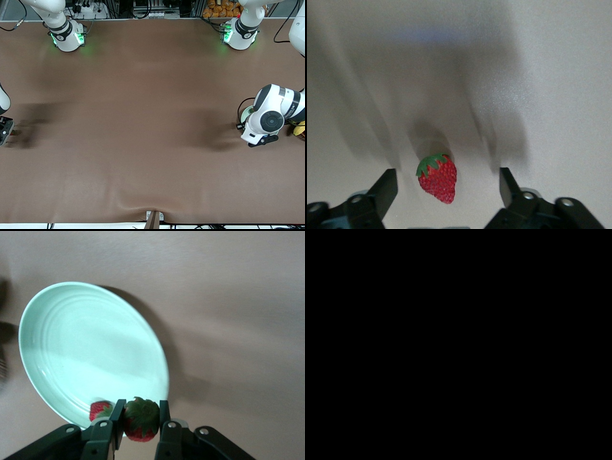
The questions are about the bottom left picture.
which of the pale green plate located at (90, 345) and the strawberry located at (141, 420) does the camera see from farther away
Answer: The pale green plate
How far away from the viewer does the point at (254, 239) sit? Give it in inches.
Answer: About 5.9 inches
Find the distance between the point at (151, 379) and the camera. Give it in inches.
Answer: About 8.6 inches
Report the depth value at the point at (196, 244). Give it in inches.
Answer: About 6.4 inches
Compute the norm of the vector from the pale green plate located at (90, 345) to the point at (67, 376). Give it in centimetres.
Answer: About 7.0 centimetres
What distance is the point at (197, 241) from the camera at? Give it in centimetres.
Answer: About 16.2 centimetres
